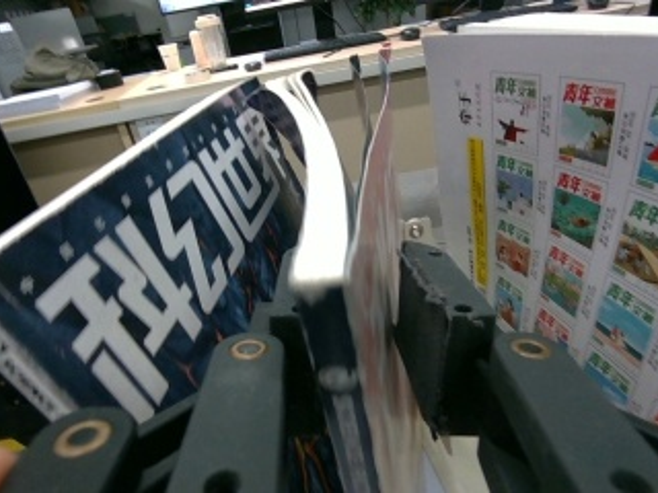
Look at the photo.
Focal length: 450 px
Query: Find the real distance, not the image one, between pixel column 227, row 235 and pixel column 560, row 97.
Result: 138mm
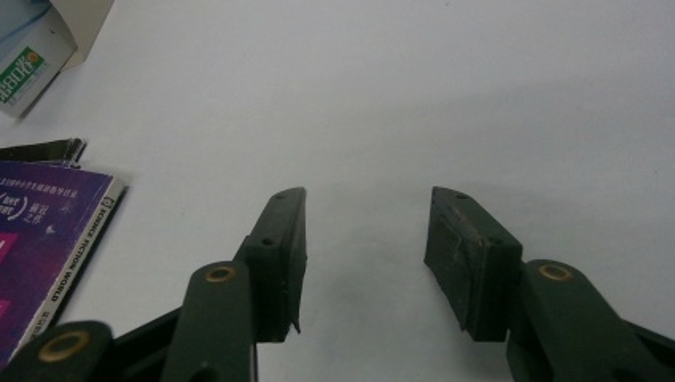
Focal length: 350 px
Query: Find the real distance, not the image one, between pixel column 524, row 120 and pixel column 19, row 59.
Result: 341mm
